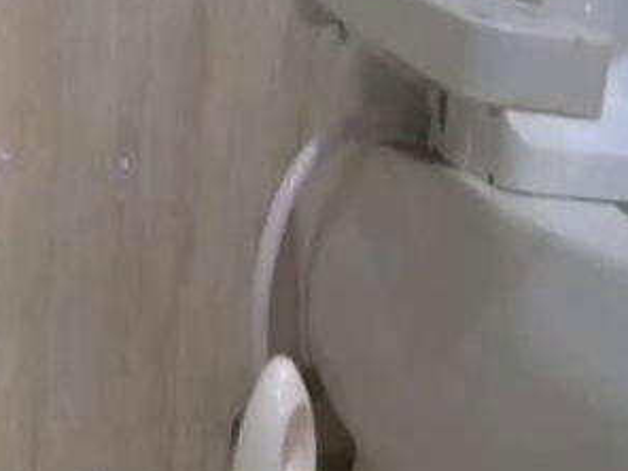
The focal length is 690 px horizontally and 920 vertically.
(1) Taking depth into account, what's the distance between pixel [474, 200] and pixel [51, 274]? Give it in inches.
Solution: 18.4 inches.
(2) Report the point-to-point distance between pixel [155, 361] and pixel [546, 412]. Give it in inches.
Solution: 19.4 inches.
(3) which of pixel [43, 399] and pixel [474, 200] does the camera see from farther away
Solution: Pixel [43, 399].
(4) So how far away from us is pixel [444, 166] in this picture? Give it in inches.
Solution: 18.0 inches.
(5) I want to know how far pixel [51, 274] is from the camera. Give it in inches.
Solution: 27.5 inches.
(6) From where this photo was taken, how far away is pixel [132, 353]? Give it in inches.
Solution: 29.3 inches.
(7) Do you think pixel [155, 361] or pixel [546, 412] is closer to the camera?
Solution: Pixel [546, 412].
